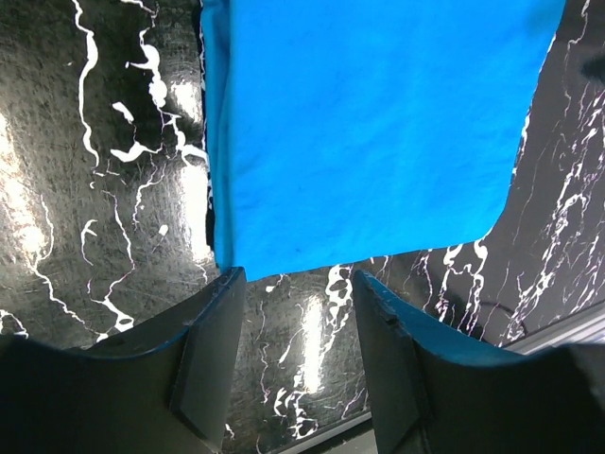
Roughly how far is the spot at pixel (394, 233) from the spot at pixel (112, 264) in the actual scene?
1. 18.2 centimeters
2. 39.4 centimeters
1
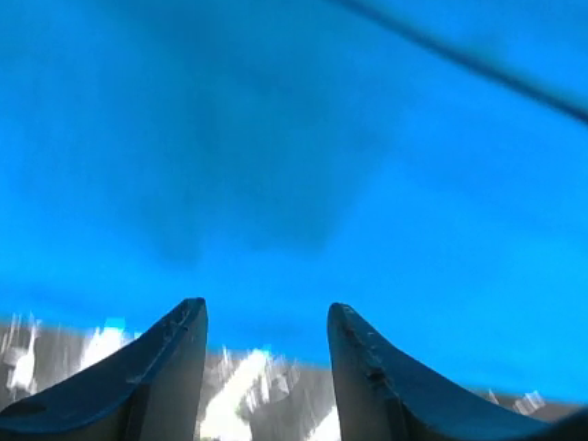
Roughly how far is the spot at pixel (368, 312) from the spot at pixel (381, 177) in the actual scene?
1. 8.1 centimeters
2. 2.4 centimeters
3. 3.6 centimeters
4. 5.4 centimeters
4
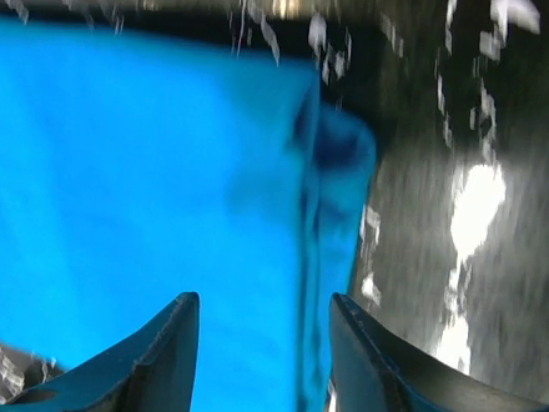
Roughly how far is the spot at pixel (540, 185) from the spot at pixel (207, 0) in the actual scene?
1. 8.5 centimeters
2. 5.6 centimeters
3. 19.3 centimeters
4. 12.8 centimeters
4
